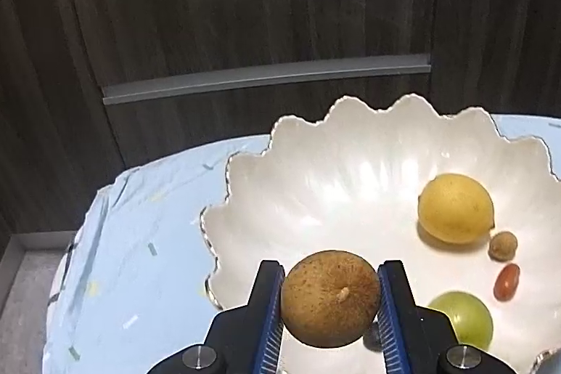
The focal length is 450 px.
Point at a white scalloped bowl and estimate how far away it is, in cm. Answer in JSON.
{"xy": [341, 182], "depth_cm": 39.1}
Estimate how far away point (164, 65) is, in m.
0.70
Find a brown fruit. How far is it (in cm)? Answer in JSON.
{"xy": [329, 303], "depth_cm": 10.1}
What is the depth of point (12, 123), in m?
0.71
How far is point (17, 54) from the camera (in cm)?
62.9
